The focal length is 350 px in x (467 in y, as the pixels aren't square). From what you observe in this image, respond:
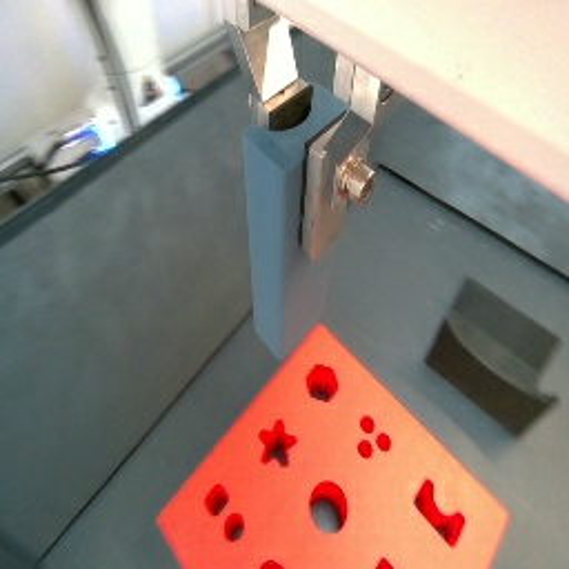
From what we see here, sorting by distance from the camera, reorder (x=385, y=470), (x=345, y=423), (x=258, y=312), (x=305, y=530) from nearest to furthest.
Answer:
(x=258, y=312), (x=305, y=530), (x=385, y=470), (x=345, y=423)

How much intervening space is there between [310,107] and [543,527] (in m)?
0.41

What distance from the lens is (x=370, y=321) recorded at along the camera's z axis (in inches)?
18.82

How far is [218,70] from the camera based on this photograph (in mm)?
1040

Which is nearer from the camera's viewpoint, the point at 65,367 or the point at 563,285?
the point at 65,367

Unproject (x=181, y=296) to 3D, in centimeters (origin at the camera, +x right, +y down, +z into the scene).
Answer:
(-11.9, 0.9, 42.7)

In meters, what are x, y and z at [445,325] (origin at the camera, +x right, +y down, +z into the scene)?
(0.191, 0.033, 0.393)

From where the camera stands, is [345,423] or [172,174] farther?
[172,174]

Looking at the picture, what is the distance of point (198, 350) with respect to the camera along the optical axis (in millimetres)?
441

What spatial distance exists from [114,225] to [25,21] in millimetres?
491

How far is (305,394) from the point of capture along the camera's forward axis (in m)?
0.38

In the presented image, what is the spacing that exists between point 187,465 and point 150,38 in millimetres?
460

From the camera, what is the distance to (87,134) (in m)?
0.60

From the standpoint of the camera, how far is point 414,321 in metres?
0.48

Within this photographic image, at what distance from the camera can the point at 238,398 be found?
427 mm

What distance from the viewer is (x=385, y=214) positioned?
0.58 meters

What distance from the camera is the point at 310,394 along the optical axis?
41.2 cm

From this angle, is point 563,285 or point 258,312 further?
point 563,285

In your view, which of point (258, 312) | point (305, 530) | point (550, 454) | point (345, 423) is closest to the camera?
point (258, 312)

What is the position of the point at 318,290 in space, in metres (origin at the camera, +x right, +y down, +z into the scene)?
(0.023, 0.001, 0.192)

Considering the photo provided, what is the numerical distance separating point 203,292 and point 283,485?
0.20 meters

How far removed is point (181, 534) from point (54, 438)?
154 mm

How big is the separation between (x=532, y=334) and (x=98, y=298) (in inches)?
20.28
